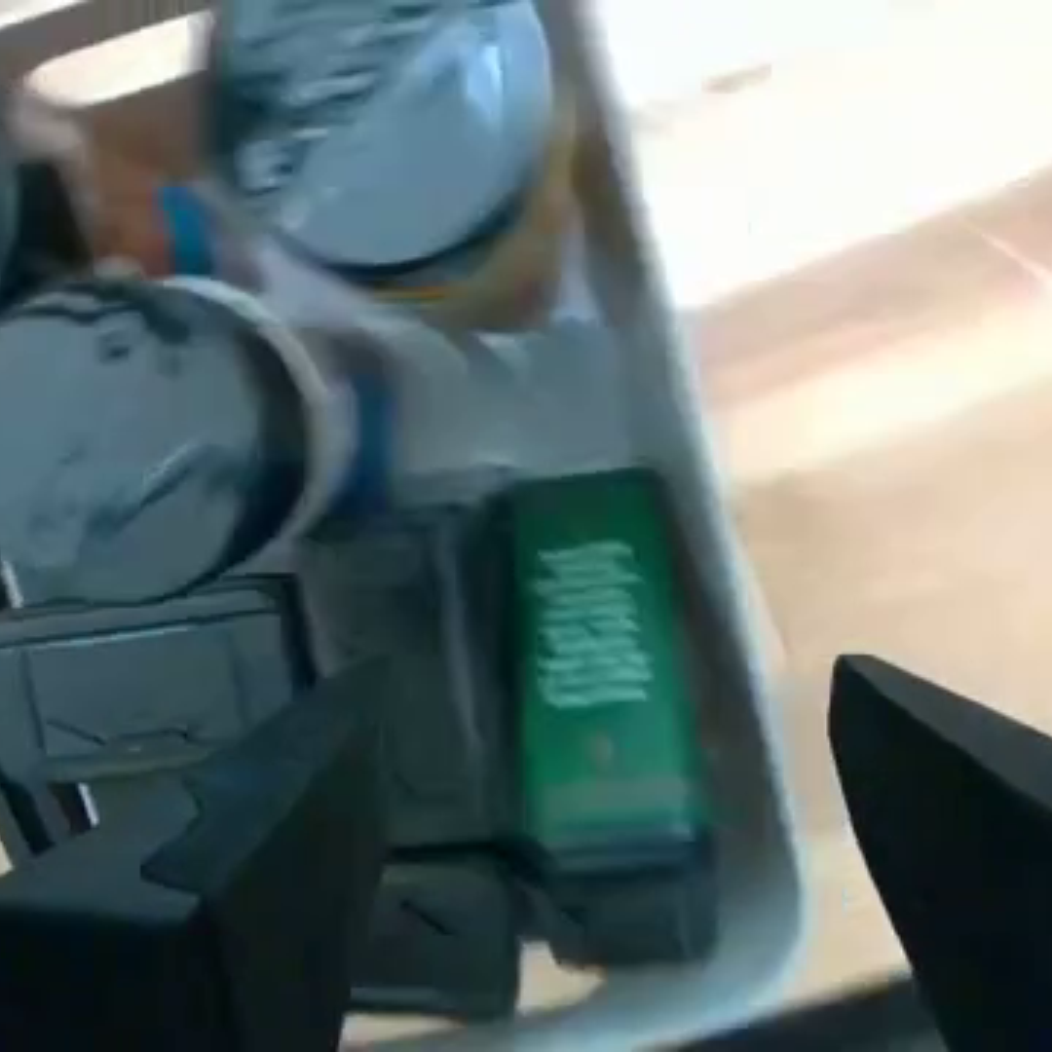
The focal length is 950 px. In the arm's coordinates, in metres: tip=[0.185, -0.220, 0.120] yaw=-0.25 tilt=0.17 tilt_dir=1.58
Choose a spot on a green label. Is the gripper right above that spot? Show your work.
Green label: pixel (603, 682)
Spot straight below the gripper: (596, 592)
Offset right in the image ≈ 0.001 m
Offset up in the image ≈ -0.013 m
Image right, in the arm's axes = (cos(yaw), sin(yaw)) = (cos(-0.25), sin(-0.25)) = (0.969, -0.247)
Image up, in the arm's axes = (-sin(yaw), cos(yaw)) = (0.247, 0.969)
Move = offset right × image right + offset up × image up = 0.001 × (0.969, -0.247) + (-0.013) × (0.247, 0.969) = (-0.002, -0.013) m
Target = tip + move = (0.185, -0.220) + (-0.002, -0.013) = (0.183, -0.233) m
Distance to move = √((-0.002)² + (-0.013)²) = 0.013 m
Lined up (within 0.02 m)? 0.013 < 0.02, so yes
